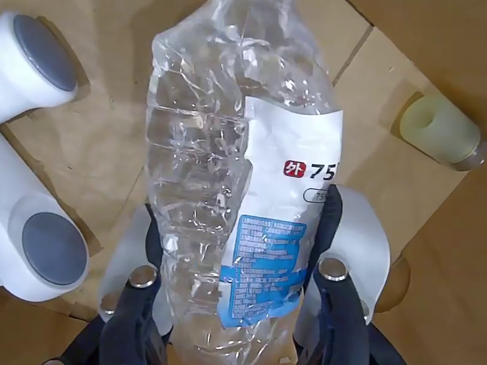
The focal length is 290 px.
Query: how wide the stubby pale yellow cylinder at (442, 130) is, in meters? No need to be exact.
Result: 0.03 m
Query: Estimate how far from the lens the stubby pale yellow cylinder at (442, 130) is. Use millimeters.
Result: 138 mm
